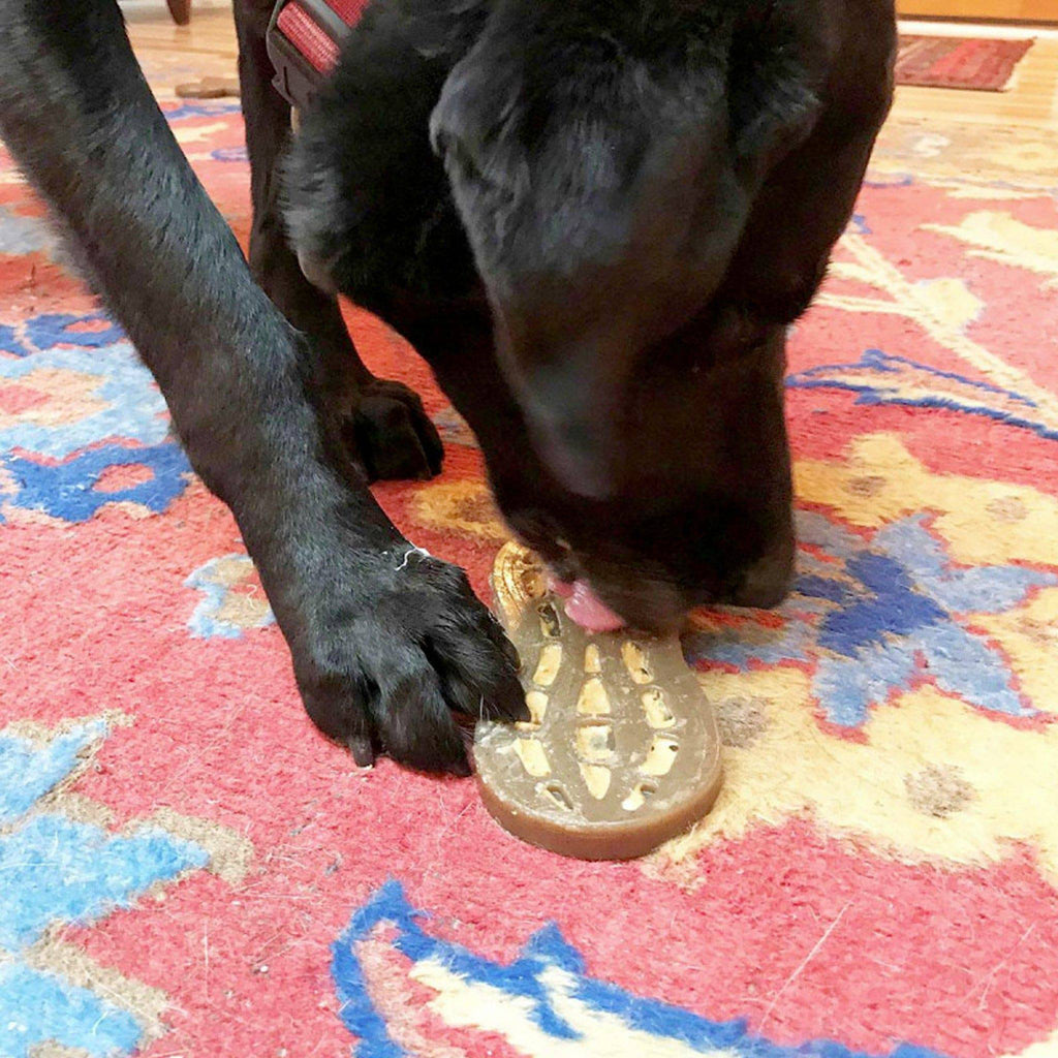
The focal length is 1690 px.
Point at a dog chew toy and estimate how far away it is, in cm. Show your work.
Position in the image: (595, 730)
Endpoints: (505, 546), (649, 850)
Size in pixels = √((649 - 505)² + (850 - 546)²) = 336 px
Actual size ≈ 10.5 cm
Depth = focal length × actual size / size in pixels = 1690 × 10.5 / 336 = 52.8 cm
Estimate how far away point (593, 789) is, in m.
0.51
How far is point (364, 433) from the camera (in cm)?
71.5
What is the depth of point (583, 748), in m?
0.52
